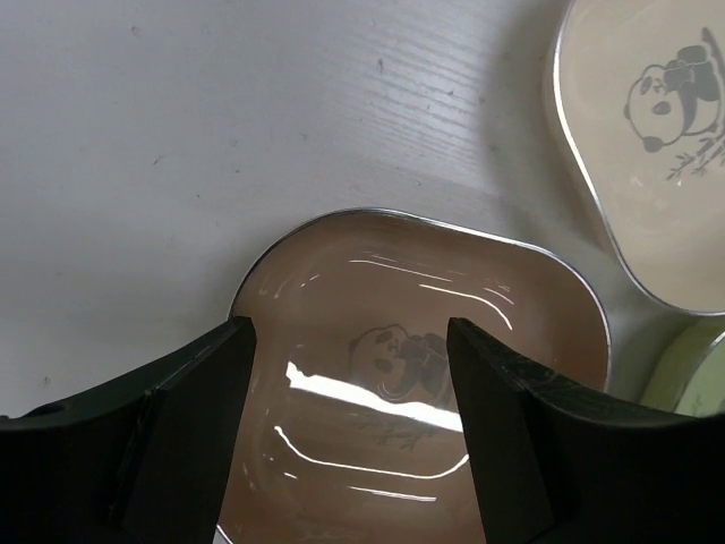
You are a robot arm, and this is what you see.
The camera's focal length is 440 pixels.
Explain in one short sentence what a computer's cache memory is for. Cache memory keeps frequently used data close to the processor so it can be accessed quickly.
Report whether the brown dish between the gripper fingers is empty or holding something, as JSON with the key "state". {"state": "empty"}
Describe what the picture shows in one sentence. Two black gripper fingers are positioned over a shiny brown dish with a panda design on a pale surface, with a cream panda dish and part of a green item to the right.
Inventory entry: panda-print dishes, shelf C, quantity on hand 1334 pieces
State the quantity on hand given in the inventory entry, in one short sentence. The quantity on hand is 1334 pieces.
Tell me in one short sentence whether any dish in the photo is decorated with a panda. Yes, there is a panda design on a dish.
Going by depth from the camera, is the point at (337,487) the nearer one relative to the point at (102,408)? No.
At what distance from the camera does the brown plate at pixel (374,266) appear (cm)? About 17.2 cm.
